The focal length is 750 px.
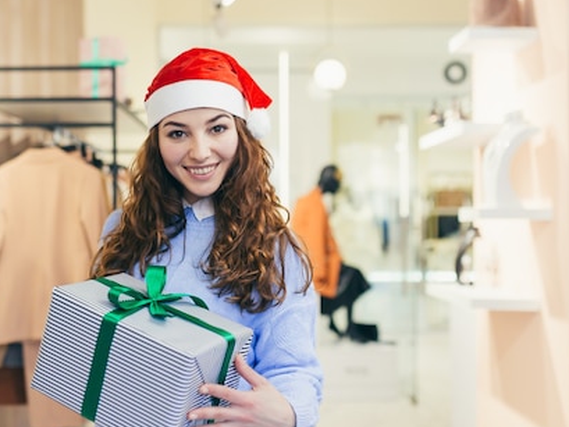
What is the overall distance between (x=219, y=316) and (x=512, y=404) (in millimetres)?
1938

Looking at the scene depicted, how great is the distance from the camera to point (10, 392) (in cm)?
298

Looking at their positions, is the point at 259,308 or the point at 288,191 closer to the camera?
the point at 259,308

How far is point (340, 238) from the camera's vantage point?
7.06 meters

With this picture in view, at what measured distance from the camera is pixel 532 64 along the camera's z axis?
8.34 ft

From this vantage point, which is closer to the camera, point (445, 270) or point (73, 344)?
point (73, 344)

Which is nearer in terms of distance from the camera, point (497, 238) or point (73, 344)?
point (73, 344)

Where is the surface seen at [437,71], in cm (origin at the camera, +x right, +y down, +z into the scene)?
(139, -130, 693)

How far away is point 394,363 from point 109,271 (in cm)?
422

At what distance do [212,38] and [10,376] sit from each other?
3.30 m

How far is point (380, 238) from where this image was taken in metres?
7.14

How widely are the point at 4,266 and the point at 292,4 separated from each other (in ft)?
10.3

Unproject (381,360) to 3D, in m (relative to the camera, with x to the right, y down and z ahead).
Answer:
(0.67, 1.02, 5.26)

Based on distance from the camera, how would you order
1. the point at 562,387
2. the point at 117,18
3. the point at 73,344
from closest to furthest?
the point at 73,344 → the point at 562,387 → the point at 117,18

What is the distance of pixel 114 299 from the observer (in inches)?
40.5

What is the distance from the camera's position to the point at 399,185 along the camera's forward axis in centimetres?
712

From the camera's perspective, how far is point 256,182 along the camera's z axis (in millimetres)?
1309

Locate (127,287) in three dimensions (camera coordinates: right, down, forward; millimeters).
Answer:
(-231, 108, 1091)

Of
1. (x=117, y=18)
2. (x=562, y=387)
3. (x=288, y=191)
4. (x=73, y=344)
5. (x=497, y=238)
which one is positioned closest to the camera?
(x=73, y=344)

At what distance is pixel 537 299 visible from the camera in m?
2.49

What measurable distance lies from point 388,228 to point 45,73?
395cm

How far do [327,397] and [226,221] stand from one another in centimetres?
411

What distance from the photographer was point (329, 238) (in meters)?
5.23
